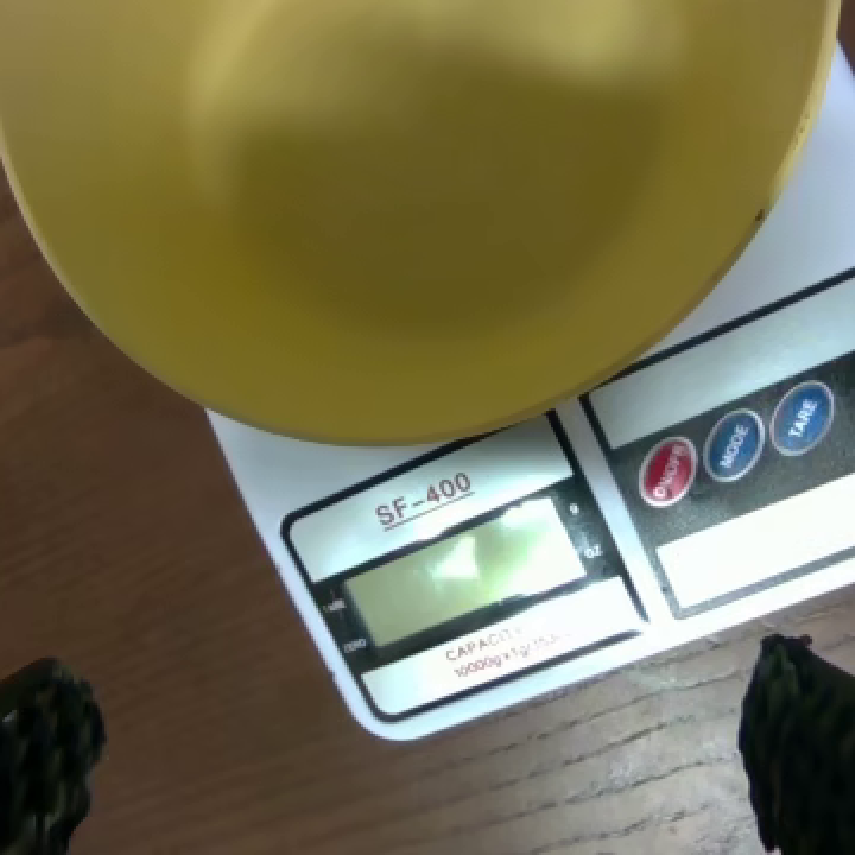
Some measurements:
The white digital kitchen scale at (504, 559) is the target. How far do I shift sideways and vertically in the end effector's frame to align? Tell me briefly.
You'd move 0.8in right and 1.1in down.
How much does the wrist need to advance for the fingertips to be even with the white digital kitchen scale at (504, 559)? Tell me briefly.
Approximately 2.8in.
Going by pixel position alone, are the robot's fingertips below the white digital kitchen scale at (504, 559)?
Yes.
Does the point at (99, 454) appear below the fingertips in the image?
No.
